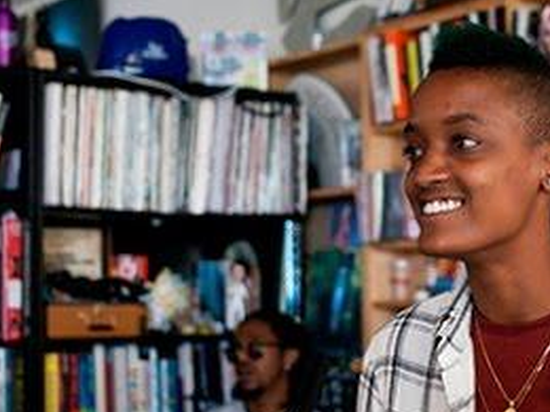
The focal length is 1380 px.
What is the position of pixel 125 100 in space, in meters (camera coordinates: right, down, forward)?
(-0.45, -0.32, 4.30)

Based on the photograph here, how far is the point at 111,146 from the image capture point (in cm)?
424

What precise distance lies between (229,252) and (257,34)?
733 millimetres

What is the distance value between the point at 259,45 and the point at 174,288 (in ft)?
2.83

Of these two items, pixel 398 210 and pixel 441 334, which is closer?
pixel 441 334

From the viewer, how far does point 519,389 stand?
1.52 meters

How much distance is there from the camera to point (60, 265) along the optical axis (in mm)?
4201

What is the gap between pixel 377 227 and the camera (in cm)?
432

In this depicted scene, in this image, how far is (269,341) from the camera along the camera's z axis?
385 centimetres

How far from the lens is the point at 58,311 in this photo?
4064 millimetres

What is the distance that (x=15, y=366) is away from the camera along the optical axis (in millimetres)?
3959

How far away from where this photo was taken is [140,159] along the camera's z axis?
4.33 m

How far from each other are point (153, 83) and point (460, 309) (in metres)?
2.87

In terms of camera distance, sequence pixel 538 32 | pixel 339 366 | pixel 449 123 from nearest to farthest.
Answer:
pixel 449 123, pixel 538 32, pixel 339 366

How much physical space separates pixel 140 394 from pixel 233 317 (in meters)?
0.42

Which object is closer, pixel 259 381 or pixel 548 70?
pixel 548 70

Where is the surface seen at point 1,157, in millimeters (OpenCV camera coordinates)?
(-777, -139, 4044)

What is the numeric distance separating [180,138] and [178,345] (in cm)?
66

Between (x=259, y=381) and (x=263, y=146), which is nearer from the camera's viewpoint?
(x=259, y=381)

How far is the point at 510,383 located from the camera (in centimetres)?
153

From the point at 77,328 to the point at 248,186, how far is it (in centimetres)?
79

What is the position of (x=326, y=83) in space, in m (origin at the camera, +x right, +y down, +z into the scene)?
(0.18, -0.42, 4.77)

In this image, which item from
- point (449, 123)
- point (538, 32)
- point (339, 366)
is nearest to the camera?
point (449, 123)
